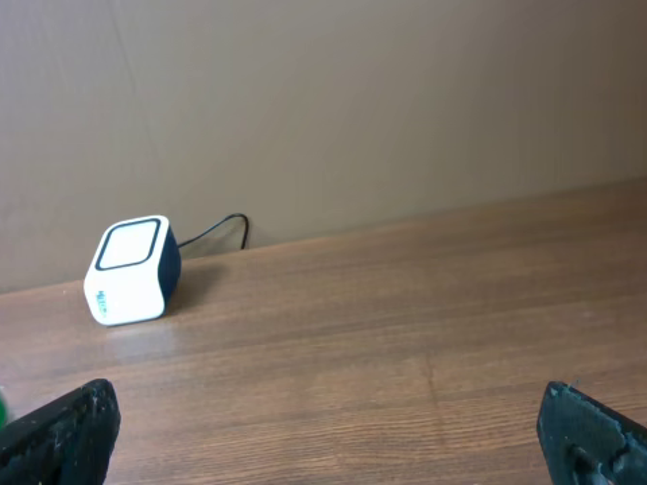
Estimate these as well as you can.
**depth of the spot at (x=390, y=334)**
Roughly 16.0 in

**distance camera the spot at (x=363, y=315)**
Roughly 17.4 in

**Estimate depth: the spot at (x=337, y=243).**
Roughly 23.8 in

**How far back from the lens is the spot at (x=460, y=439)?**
Roughly 11.5 in

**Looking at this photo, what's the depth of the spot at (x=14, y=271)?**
Roughly 26.4 in

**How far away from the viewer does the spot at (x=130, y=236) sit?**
Roughly 21.6 in

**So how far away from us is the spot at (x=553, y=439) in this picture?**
Roughly 3.5 in

